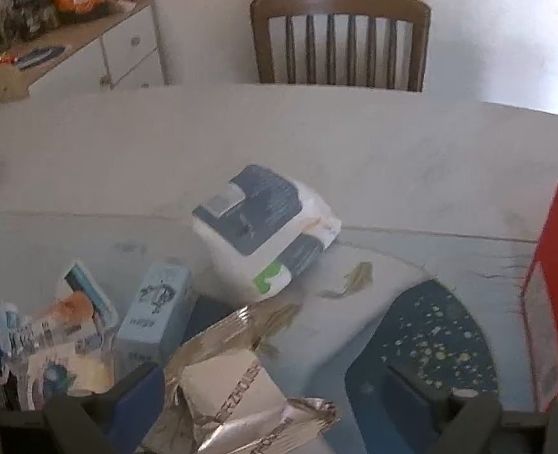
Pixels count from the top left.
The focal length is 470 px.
<question>Roughly how far is the spot at (x=375, y=182) from the spot at (x=196, y=70) in the actual scene? Tell me briefly.</question>
<answer>Estimated: 103.5 cm.</answer>
<question>I need the depth offset of the spot at (x=484, y=49) relative to the spot at (x=422, y=274), please. Tell me briefly.</question>
<answer>79.0 cm farther.</answer>
<question>So how far away from us is the spot at (x=375, y=182) in this picture? Answer in a sentence.</question>
<answer>The depth is 46.0 cm.</answer>
<question>Give me the difference in range between the spot at (x=196, y=70) and the spot at (x=99, y=140), the first being farther. Tell me briefly.</question>
<answer>Roughly 76.9 cm.</answer>
